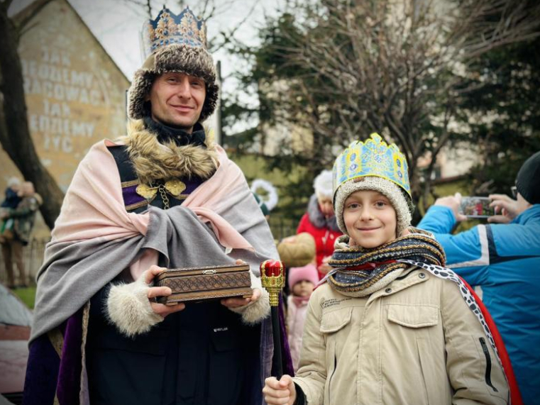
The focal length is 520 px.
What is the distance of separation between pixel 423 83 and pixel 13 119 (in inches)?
316

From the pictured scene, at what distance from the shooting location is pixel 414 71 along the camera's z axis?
380 inches

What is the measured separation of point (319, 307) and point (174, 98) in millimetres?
1395

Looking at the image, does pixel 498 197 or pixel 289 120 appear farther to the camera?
pixel 289 120

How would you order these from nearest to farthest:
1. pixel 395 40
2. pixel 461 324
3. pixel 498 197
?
1. pixel 461 324
2. pixel 498 197
3. pixel 395 40

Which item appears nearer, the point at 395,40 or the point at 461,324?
the point at 461,324

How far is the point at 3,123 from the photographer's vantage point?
602cm

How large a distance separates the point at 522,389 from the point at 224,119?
1128 centimetres

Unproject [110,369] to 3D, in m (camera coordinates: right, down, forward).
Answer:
(-0.76, 0.80, 2.50)

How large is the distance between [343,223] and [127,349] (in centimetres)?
124

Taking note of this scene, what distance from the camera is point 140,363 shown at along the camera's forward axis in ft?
8.25

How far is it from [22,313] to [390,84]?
7.39 m

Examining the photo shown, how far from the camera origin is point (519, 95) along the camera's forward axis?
12.4 m

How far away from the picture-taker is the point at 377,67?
1002 centimetres

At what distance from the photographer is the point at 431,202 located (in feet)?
41.2

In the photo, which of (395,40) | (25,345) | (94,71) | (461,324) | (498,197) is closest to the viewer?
(461,324)

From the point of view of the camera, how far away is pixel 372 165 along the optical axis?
8.47 feet

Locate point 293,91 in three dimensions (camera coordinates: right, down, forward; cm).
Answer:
(52, -244, 1156)

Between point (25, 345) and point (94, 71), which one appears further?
point (94, 71)

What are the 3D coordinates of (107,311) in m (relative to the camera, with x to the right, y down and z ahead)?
(-0.76, 0.51, 2.45)

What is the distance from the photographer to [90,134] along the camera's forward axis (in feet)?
21.8

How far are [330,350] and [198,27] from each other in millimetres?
2019

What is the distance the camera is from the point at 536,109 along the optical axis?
1192cm
